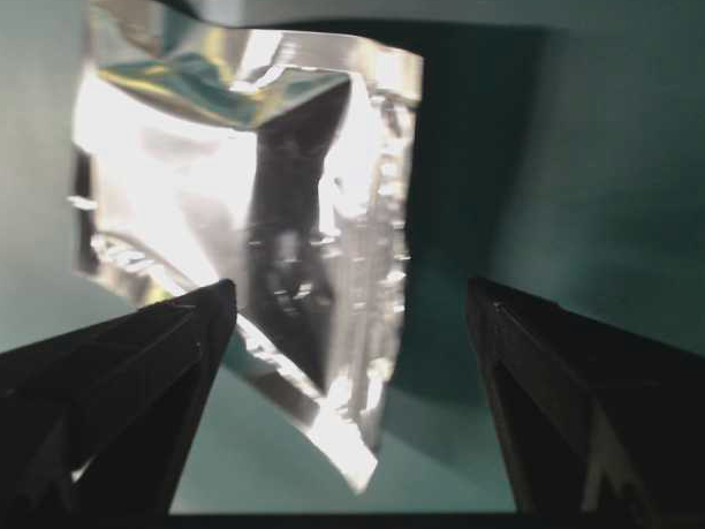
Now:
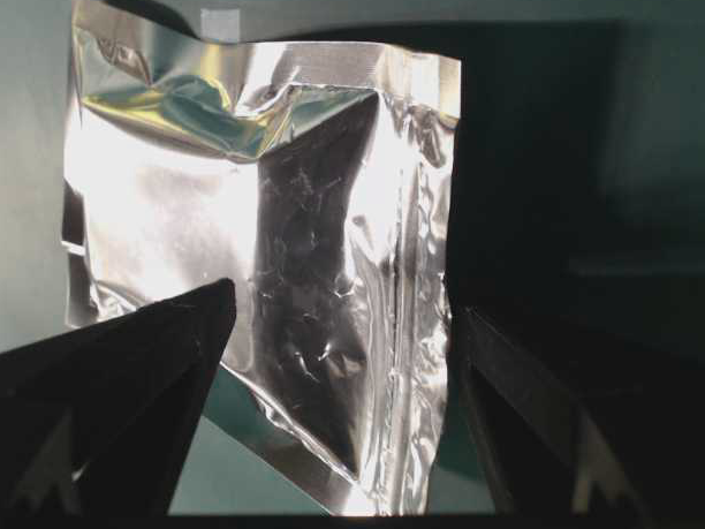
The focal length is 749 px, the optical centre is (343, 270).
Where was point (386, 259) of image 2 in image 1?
[358, 215]
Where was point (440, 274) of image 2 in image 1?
[403, 224]
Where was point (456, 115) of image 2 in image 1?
[417, 98]
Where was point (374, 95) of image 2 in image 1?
[352, 78]
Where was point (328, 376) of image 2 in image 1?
[305, 311]
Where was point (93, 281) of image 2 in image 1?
[98, 233]
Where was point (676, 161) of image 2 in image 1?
[583, 139]
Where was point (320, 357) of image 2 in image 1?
[299, 296]
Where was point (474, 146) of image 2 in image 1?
[432, 122]
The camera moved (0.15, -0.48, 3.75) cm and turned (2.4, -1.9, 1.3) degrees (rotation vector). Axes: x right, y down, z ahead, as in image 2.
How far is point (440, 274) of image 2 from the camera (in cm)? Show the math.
In image 1: (403, 224)
Lens distortion: small
Corrected for the turn = (403, 224) rotated by (-2.4, 1.9, -1.3) degrees = (427, 254)
Parallax in y = 254 - 274 = -20 px
Pixels from centre = 254 - 270 = -16 px
Depth = (focal length · move down - pixels from centre · move ahead) / parallax = (749 · (-0.48) - (-16) · 3.75) / (-20) = (-359.52 - (-60)) / (-20) = -299.52 / (-20) = 15.0 cm
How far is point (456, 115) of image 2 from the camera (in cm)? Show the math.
In image 1: (417, 98)
Lens distortion: small
Corrected for the turn = (417, 98) rotated by (-2.4, 1.9, -1.3) degrees = (438, 128)
Parallax in x = 438 - 456 = -18 px
Pixels from centre = 438 - 343 = 95 px
Depth = (focal length · move right - pixels from centre · move ahead) / parallax = (749 · 0.15 - 95 · 3.75) / (-18) = (112.35 - 356.25) / (-18) = -243.9 / (-18) = 13.6 cm
